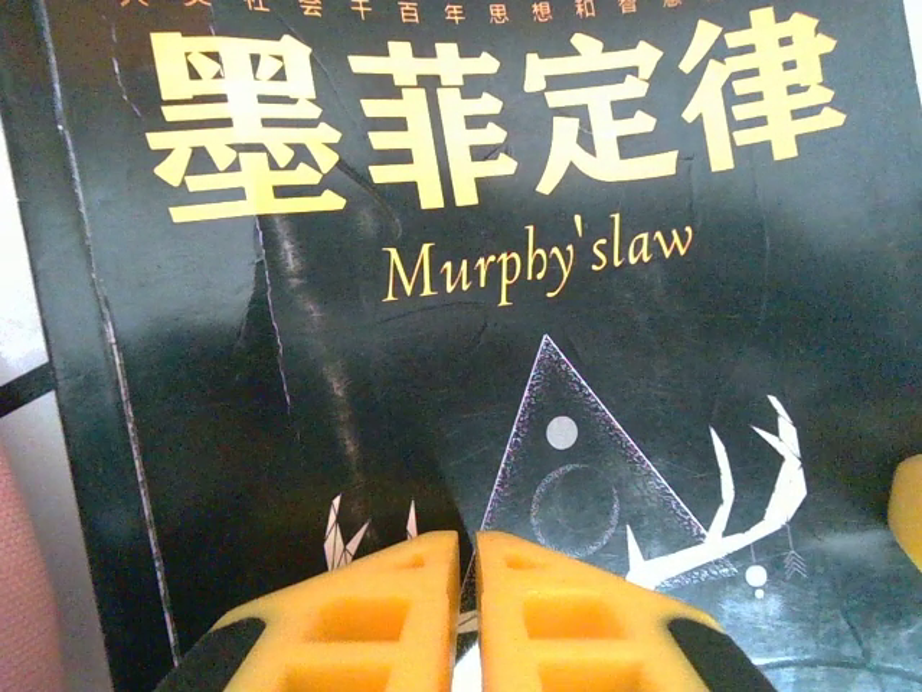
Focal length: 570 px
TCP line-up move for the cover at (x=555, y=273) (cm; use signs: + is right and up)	[+1, +4]
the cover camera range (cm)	10
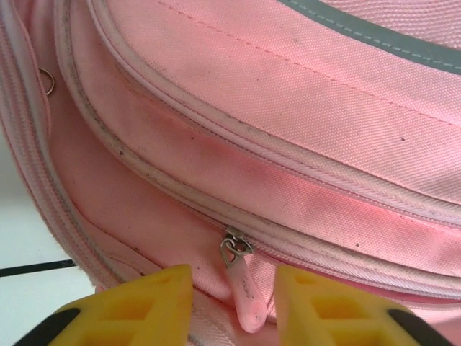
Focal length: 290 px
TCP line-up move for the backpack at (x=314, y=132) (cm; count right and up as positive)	[+3, +4]
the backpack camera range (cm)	10
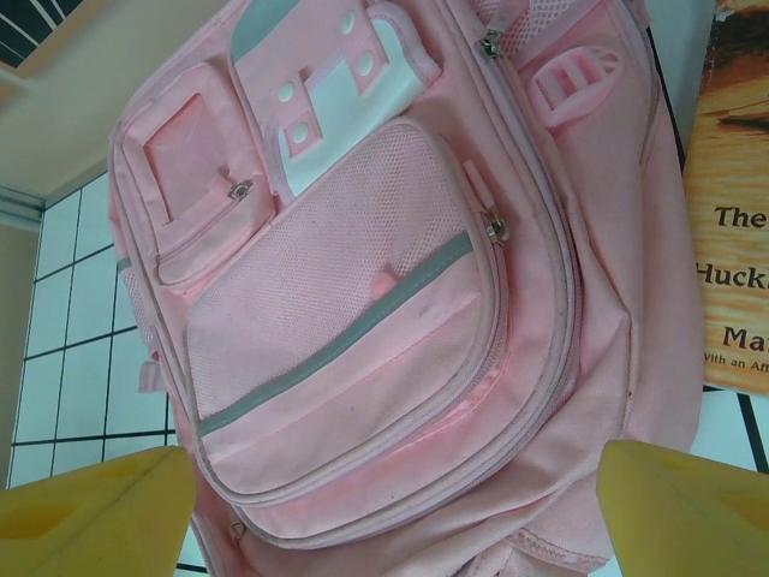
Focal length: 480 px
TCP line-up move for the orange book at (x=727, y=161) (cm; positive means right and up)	[+14, +3]
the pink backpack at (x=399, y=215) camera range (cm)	23
